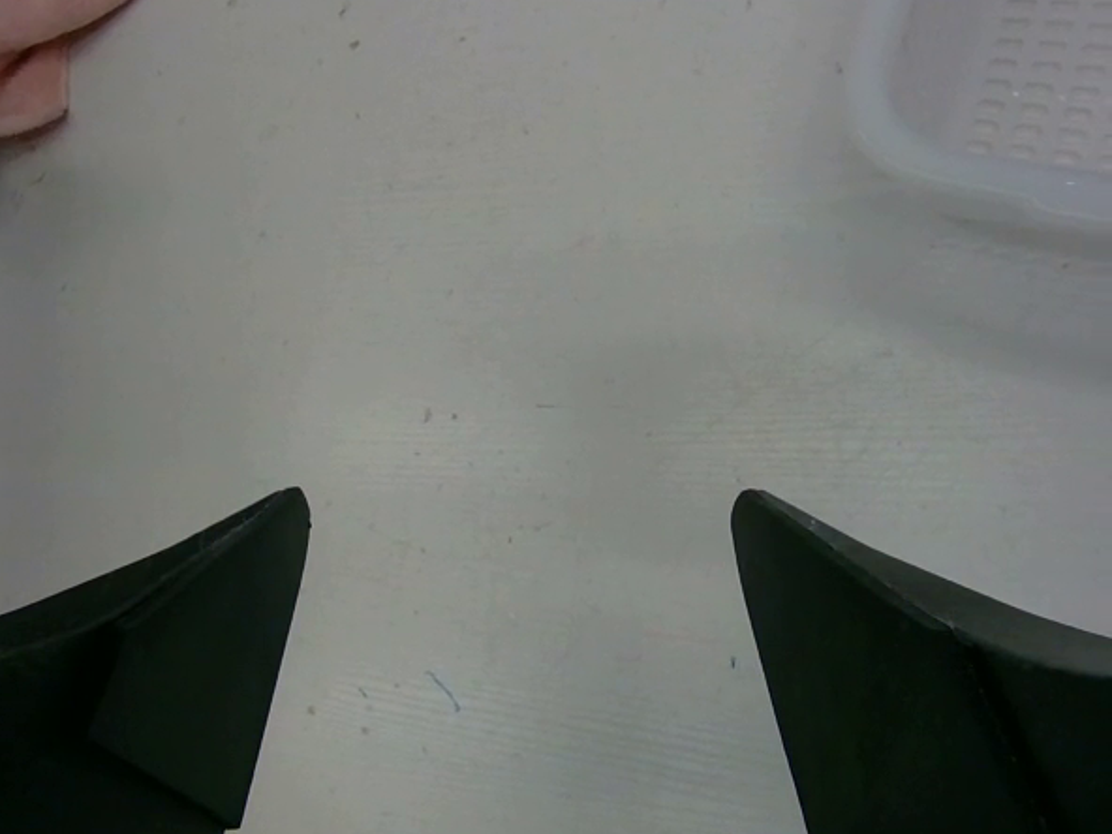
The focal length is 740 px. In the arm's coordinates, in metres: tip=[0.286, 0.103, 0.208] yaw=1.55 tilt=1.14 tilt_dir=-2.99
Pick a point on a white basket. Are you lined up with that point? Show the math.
White basket: pixel (981, 70)
Where the gripper would land if it went straight down: (673, 553)
Error right in the picture ≈ 0.143 m
Error up in the picture ≈ 0.201 m
Picture right, in the arm's axes = (cos(yaw), sin(yaw)) = (cos(1.55), sin(1.55)) = (0.021, 1.000)
Picture up, in the arm's axes = (-sin(yaw), cos(yaw)) = (-1.000, 0.021)
Move = error right · picture right + error up · picture up = 0.143 · (0.021, 1.000) + 0.201 · (-1.000, 0.021) = (-0.198, 0.147) m
Goal = tip + move = (0.286, 0.103) + (-0.198, 0.147) = (0.088, 0.250) m
Length of the move = √((-0.198)² + 0.147²) = 0.247 m
Lined up (within 0.02 m)? 0.247 ≥ 0.02, so no
